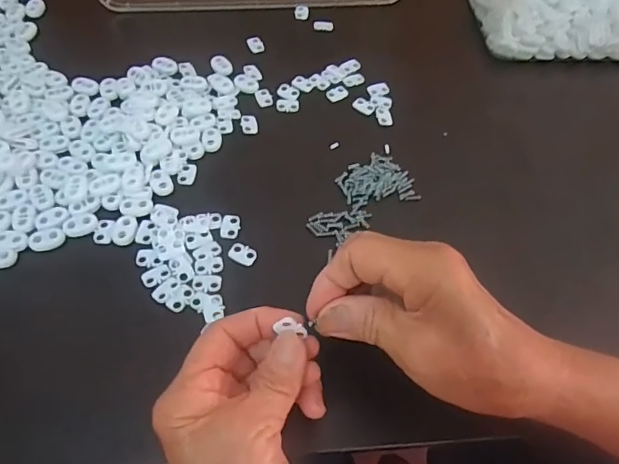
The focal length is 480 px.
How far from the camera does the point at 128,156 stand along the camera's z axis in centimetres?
35.9

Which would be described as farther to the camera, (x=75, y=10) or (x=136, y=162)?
(x=75, y=10)

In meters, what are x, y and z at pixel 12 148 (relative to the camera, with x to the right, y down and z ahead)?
(-0.220, -0.062, 0.356)

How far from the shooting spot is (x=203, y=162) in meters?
0.374

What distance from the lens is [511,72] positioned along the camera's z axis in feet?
1.496

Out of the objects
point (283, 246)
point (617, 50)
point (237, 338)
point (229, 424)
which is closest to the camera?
point (229, 424)

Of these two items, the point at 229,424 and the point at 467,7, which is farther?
the point at 467,7

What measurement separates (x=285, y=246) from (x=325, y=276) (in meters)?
0.099

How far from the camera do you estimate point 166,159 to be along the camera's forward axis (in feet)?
1.196

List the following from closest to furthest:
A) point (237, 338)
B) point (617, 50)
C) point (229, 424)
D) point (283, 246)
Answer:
point (229, 424) < point (237, 338) < point (283, 246) < point (617, 50)

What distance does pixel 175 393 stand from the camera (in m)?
0.221

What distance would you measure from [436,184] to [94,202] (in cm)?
25.5

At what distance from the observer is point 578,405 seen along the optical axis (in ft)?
0.699

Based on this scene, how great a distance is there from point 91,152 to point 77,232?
7.2 centimetres

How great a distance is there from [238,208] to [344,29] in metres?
0.233

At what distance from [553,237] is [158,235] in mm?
296

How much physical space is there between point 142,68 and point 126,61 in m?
0.026

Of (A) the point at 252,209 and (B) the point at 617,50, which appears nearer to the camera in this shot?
(A) the point at 252,209

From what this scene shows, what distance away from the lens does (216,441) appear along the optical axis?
20.8 centimetres

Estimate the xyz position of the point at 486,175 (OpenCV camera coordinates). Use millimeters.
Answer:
(144, -46, 390)

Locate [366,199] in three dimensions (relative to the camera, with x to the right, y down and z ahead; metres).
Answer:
(0.043, -0.024, 0.362)

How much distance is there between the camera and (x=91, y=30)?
448 mm

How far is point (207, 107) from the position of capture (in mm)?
395
